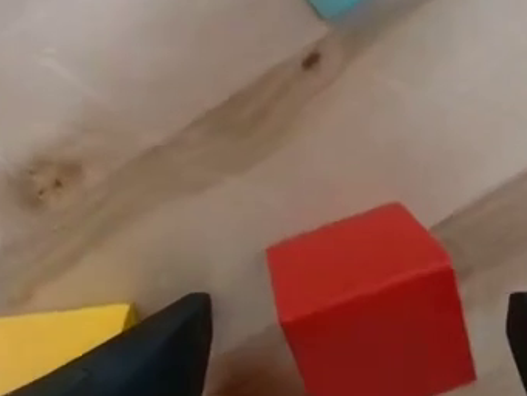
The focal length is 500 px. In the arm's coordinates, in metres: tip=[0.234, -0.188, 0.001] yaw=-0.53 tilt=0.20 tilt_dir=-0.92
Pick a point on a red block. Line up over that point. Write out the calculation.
Red block: at (360, 273)
Going straight down, the gripper lands at: (354, 318)
Offset right in the picture ≈ -0.004 m
Offset up in the picture ≈ 0.021 m
Picture right, in the arm's axes = (cos(yaw), sin(yaw)) = (cos(-0.53), sin(-0.53)) = (0.863, -0.506)
Picture up, in the arm's axes = (-sin(yaw), cos(yaw)) = (0.506, 0.863)
Move = offset right × picture right + offset up × picture up = -0.004 × (0.863, -0.506) + 0.021 × (0.506, 0.863) = (0.007, 0.020) m
New position = tip + move = (0.234, -0.188) + (0.007, 0.020) = (0.241, -0.168) m
Length of the move = √(0.007² + 0.020²) = 0.021 m
Lined up to begin with (within 0.02 m)? 0.021 ≥ 0.02, so no
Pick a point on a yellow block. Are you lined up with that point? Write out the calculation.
Yellow block: at (20, 347)
Going straight down, the gripper lands at: (354, 318)
Offset right in the picture ≈ -0.067 m
Offset up in the picture ≈ 0.004 m
Picture right, in the arm's axes = (cos(yaw), sin(yaw)) = (cos(-0.53), sin(-0.53)) = (0.863, -0.506)
Picture up, in the arm's axes = (-sin(yaw), cos(yaw)) = (0.506, 0.863)
Move = offset right × picture right + offset up × picture up = -0.067 × (0.863, -0.506) + 0.004 × (0.506, 0.863) = (-0.056, 0.037) m
New position = tip + move = (0.234, -0.188) + (-0.056, 0.037) = (0.178, -0.151) m
Length of the move = √((-0.056)² + 0.037²) = 0.067 m
Lined up (within 0.02 m)? 0.067 ≥ 0.02, so no
